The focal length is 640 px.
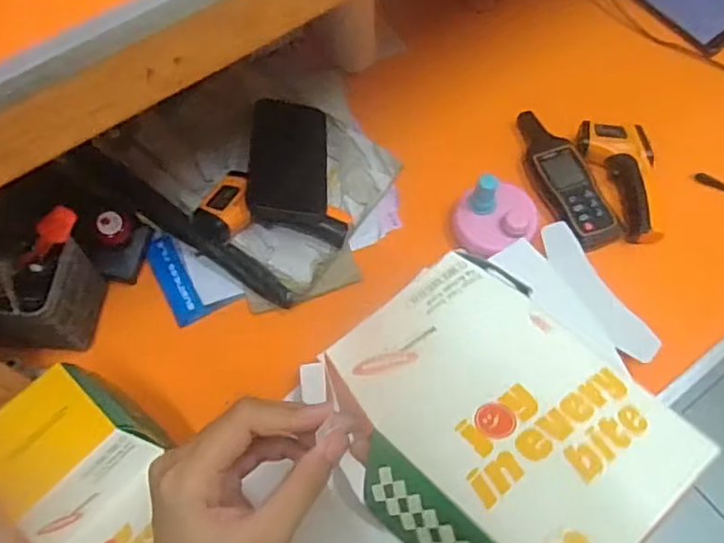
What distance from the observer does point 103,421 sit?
48.3 cm

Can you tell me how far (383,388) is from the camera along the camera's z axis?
0.949 ft

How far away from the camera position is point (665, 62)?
0.850 m

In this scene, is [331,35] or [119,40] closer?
[119,40]

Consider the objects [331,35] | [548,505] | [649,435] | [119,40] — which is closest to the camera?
[548,505]

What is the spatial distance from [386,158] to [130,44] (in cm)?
39.9

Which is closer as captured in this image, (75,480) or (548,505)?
(548,505)

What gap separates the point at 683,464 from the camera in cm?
25.8

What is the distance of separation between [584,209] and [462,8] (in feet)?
1.059

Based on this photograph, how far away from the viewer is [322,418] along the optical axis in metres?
0.291

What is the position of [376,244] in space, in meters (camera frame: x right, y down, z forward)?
(0.016, -0.030, 0.718)

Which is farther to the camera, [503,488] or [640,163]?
[640,163]

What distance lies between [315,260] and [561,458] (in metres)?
0.451

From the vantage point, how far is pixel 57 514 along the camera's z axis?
1.525ft

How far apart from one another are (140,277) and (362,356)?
0.470 metres

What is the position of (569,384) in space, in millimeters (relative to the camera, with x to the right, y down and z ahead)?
(92, 50, 281)

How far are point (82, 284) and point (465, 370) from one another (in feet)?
1.682

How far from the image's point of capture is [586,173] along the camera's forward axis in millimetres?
719

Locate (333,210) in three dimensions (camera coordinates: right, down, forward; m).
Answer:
(-0.030, -0.064, 0.679)

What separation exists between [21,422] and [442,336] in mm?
352

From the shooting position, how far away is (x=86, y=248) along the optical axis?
67.8 cm

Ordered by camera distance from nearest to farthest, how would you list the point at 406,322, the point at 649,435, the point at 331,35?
the point at 649,435 → the point at 406,322 → the point at 331,35

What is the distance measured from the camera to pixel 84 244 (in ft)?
2.220
